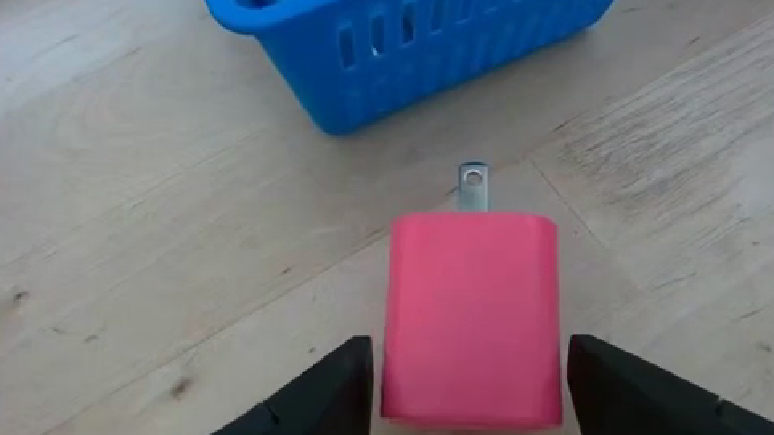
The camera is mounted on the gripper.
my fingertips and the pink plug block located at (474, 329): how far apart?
I'd put it at 0.8 inches.
